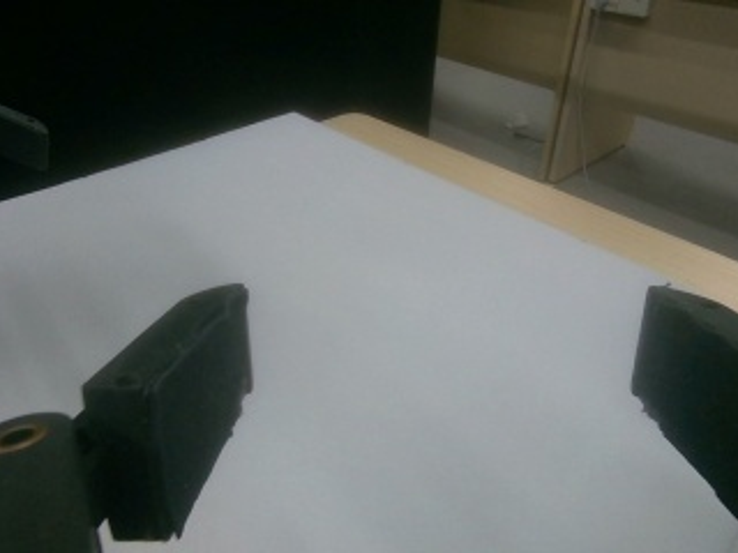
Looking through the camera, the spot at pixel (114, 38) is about 1.001 meters away.
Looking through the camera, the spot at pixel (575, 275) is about 0.363 meters away.
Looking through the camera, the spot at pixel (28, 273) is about 0.383 meters away.
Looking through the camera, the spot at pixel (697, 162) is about 1.907 meters away.
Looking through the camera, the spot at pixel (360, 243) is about 0.406 meters away.
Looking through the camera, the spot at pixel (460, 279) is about 0.364 meters away.
